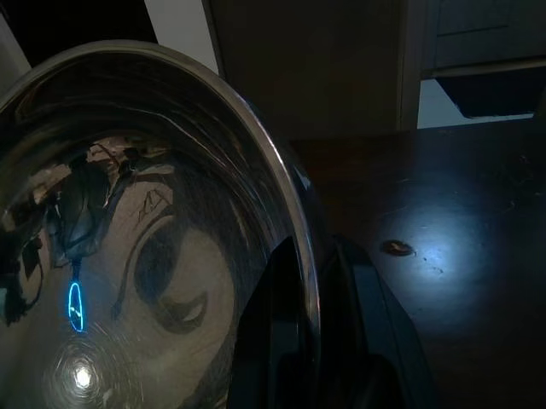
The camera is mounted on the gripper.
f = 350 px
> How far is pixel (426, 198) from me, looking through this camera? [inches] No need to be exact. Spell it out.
Fourteen inches
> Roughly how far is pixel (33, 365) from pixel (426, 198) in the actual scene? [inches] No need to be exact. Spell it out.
Fourteen inches
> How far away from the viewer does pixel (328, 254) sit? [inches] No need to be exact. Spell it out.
Three inches
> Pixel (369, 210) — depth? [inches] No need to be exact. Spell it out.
Fourteen inches
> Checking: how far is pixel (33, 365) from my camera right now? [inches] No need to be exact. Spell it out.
Six inches
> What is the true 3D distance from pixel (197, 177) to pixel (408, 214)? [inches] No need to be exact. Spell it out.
Eleven inches
